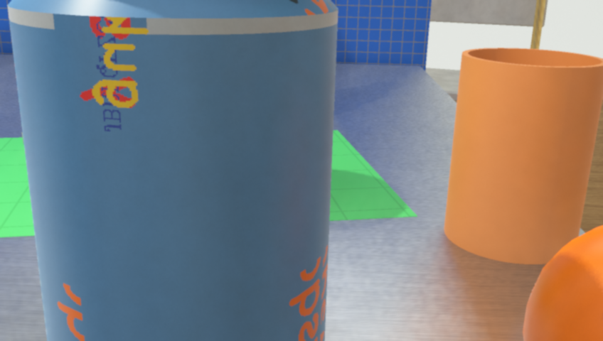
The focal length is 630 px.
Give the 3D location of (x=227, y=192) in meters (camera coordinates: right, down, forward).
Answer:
(-0.016, 0.005, 0.139)

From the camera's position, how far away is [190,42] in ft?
0.415

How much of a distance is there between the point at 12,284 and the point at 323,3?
0.214 m

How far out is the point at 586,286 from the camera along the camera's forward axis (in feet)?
0.567

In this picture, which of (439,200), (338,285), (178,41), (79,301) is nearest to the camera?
(178,41)

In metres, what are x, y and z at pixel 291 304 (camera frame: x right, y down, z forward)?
(-0.002, 0.034, 0.159)

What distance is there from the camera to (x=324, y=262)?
0.569 ft

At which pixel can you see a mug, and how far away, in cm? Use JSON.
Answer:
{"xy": [522, 151], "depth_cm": 30.3}

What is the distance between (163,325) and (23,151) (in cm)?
38.6

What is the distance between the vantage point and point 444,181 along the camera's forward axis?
44.0 cm

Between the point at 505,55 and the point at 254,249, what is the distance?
0.256 meters

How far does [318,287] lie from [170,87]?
7.2 centimetres

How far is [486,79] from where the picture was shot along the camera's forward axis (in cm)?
30.5

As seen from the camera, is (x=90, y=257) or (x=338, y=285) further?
(x=338, y=285)

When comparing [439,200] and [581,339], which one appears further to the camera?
[439,200]

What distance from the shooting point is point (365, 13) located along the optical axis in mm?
944

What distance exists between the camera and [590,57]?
327 millimetres

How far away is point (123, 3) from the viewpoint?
0.412 feet
